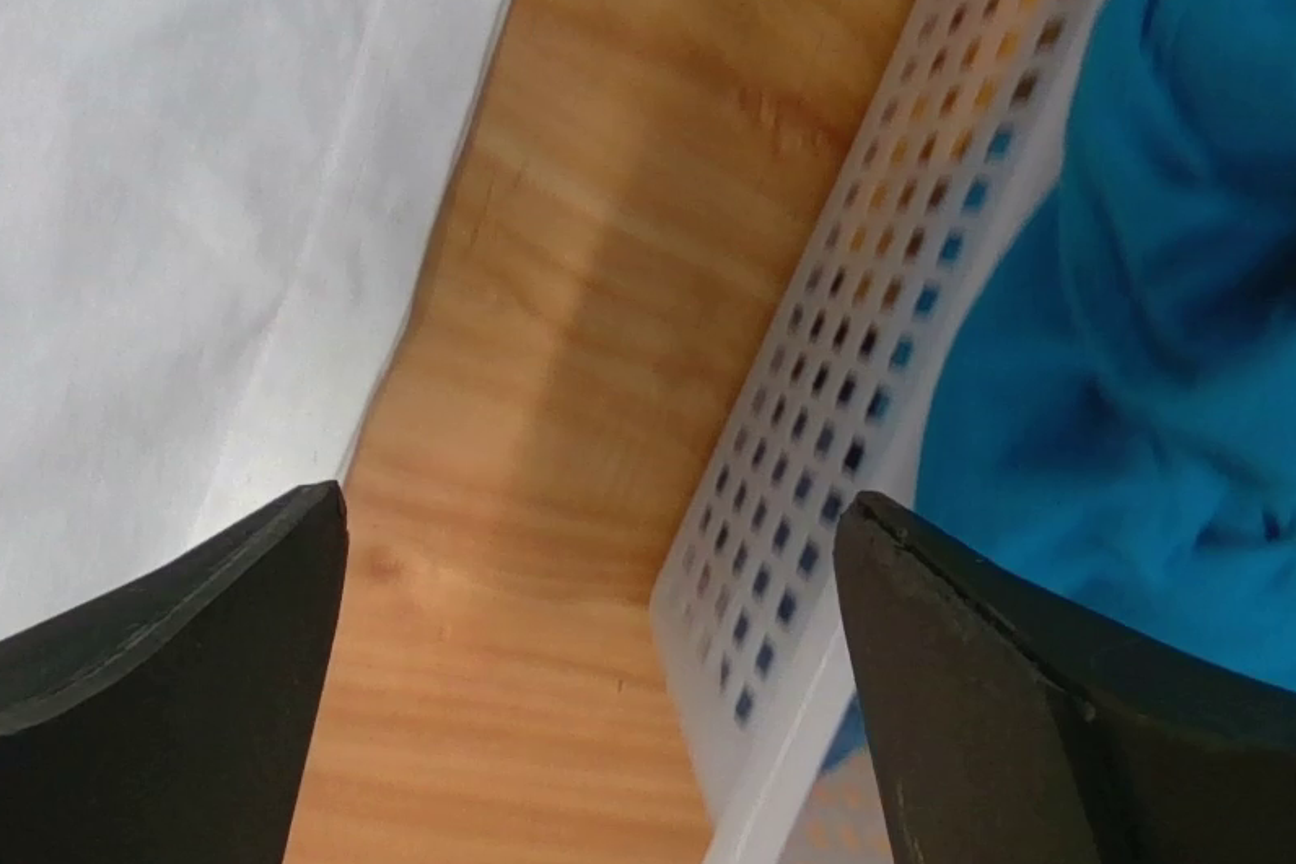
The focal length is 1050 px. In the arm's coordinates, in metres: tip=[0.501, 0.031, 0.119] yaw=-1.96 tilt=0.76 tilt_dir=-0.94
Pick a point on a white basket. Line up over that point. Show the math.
White basket: pixel (753, 581)
Where the gripper would land: (399, 368)
Gap right in the picture ≈ 0.055 m
Gap up in the picture ≈ -0.038 m
Picture right, in the arm's axes = (cos(yaw), sin(yaw)) = (cos(-1.96), sin(-1.96)) = (-0.379, -0.925)
Picture up, in the arm's axes = (-sin(yaw), cos(yaw)) = (0.925, -0.379)
Move = gap right × picture right + gap up × picture up = 0.055 × (-0.379, -0.925) + (-0.038) × (0.925, -0.379) = (-0.056, -0.036) m
Target = tip + move = (0.501, 0.031) + (-0.056, -0.036) = (0.445, -0.005) m
Length of the move = √((-0.056)² + (-0.036)²) = 0.067 m
Lined up to begin with (within 0.02 m)? 0.067 ≥ 0.02, so no
